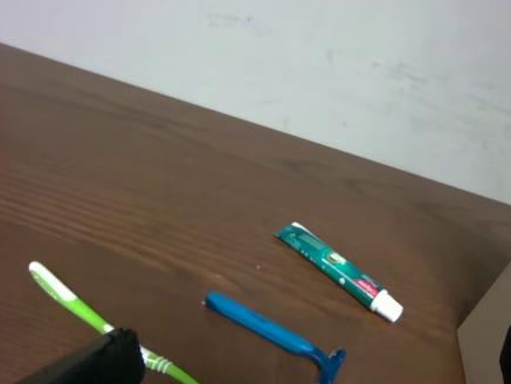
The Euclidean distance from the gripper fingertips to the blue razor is 21.3 cm.
